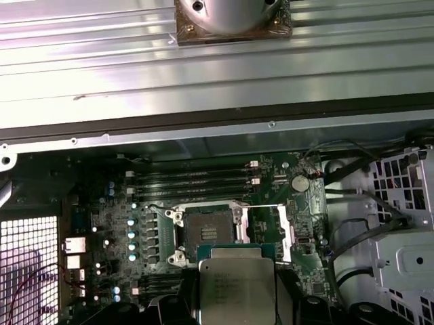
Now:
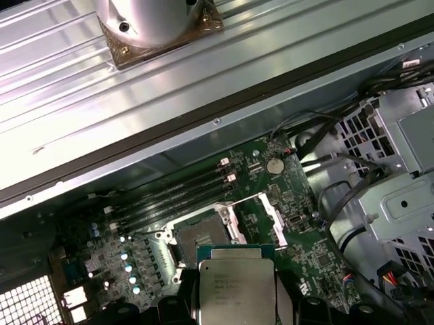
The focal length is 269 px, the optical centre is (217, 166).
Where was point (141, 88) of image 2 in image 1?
[194, 69]
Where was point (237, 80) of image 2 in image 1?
[288, 90]
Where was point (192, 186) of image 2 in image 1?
[215, 177]
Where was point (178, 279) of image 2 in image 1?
[174, 261]
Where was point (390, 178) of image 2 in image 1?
[414, 231]
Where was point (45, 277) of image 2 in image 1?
[55, 217]
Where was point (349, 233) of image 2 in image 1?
[350, 271]
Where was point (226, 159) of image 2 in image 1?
[256, 162]
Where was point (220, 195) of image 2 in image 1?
[239, 194]
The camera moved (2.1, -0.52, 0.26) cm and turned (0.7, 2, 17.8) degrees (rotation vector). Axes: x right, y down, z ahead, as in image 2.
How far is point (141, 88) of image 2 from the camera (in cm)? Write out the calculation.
In image 1: (194, 69)
Lens distortion: small
Corrected for the turn = (194, 69) rotated by (-0.7, -2, -17.8) degrees = (157, 85)
Shift in x = 157 − 141 = 16 px
Pixels from centre = 157 − 217 = -60 px
Depth = (focal length × move right − pixels from centre × move ahead) / shift = (269 × 2.1 − (-60) × 0.26) / 16 = (564.9 − (-15.6)) / 16 = 580.5 / 16 = 36.3 cm
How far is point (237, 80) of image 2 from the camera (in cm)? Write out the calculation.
In image 1: (288, 90)
Lens distortion: small
Corrected for the turn = (288, 90) rotated by (-0.7, -2, -17.8) degrees = (252, 78)
Shift in x = 252 − 237 = 15 px
Pixels from centre = 252 − 217 = 35 px
Depth = (focal length × move right − pixels from centre × move ahead) / shift = (269 × 2.1 − 35 × 0.26) / 15 = (564.9 − 9.1) / 15 = 555.8 / 15 = 37.1 cm
